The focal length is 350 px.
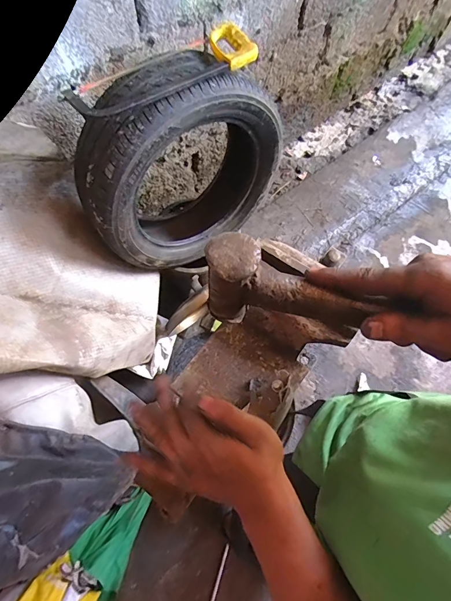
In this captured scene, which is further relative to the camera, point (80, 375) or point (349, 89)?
point (349, 89)

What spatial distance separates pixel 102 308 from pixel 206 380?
63.4 cm

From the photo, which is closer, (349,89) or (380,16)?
(380,16)

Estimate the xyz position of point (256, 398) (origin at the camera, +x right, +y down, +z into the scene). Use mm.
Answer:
(33, 106, 379)

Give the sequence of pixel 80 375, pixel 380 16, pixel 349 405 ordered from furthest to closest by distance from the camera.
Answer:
pixel 380 16 > pixel 80 375 > pixel 349 405

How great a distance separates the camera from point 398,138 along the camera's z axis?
1.823 metres

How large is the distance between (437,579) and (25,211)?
976 millimetres

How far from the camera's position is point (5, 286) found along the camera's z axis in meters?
0.806

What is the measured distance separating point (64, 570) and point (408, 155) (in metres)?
2.125

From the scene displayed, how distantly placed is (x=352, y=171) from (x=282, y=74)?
1.897ft

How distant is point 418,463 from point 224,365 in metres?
0.206

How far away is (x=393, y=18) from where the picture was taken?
1601 millimetres

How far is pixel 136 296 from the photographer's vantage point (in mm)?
1033

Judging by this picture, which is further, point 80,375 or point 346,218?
point 346,218

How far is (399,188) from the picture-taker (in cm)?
169.2

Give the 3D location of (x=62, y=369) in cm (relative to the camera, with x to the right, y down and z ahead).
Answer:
(-35.6, 15.1, 77.1)

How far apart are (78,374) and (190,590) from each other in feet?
2.615

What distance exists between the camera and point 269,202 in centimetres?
162.1

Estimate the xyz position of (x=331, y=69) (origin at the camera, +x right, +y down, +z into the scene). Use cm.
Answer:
(47.4, -103.9, 158.5)

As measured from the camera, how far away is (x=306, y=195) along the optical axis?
1.648 m

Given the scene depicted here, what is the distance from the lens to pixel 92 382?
2.947ft

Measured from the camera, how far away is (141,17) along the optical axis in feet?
2.829

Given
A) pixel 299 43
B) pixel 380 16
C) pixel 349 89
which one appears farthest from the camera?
pixel 349 89
